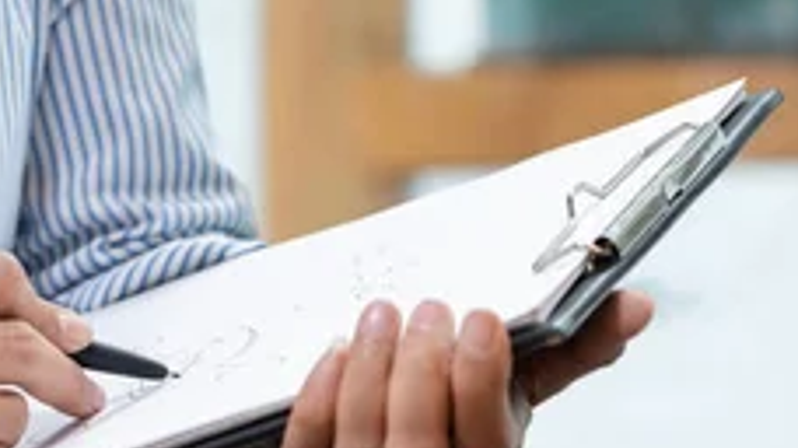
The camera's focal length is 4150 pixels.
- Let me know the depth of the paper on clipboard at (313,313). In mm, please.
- 1212 mm
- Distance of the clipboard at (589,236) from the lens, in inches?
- 43.7 in
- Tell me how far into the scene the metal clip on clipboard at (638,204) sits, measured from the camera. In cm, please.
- 110.0 cm
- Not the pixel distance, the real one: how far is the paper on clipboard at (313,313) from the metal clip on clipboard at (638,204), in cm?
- 13.8 cm
